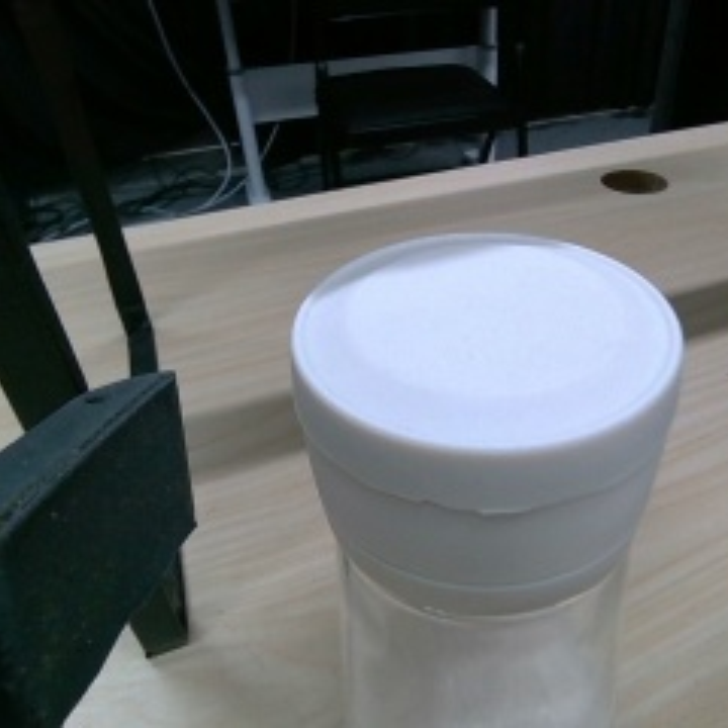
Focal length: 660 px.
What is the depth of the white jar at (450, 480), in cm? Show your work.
Actual span ≈ 4.8 cm
Endpoints: (316, 480), (653, 480)
Span in pixels = 653 - 316 = 337 px
Distance from the camera = focal length · actual span / span in pixels = 660 · 4.8 / 337 = 9.4 cm
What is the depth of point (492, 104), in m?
1.395
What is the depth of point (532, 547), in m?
0.086
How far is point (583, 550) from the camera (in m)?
0.090
